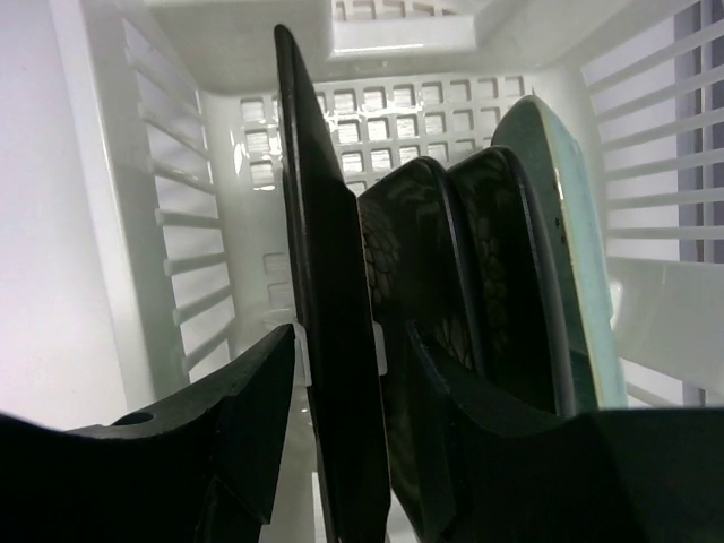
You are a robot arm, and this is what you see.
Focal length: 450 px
pale mint plate visible: true
depth of point <324, 234> (inches): 5.4
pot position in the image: no pot in this image
